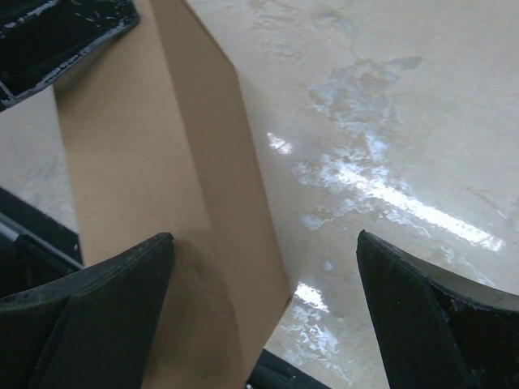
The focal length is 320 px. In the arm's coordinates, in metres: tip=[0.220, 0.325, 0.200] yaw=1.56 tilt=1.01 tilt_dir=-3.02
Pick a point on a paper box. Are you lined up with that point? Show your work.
Paper box: pixel (160, 158)
Where the gripper would land, going straight down: (302, 238)
Gap right in the picture ~ -0.052 m
Gap up in the picture ~ 0.039 m
Picture right, in the arm's axes = (cos(yaw), sin(yaw)) = (cos(1.56), sin(1.56)) = (0.011, 1.000)
Picture up, in the arm's axes = (-sin(yaw), cos(yaw)) = (-1.000, 0.011)
Move = gap right * picture right + gap up * picture up = -0.052 * (0.011, 1.000) + 0.039 * (-1.000, 0.011) = (-0.040, -0.052) m
Target = tip + move = (0.220, 0.325) + (-0.040, -0.052) = (0.180, 0.273) m
Distance to move = sqrt((-0.040)**2 + (-0.052)**2) = 0.066 m
Lined up (within 0.02 m)? 0.066 >= 0.02, so no
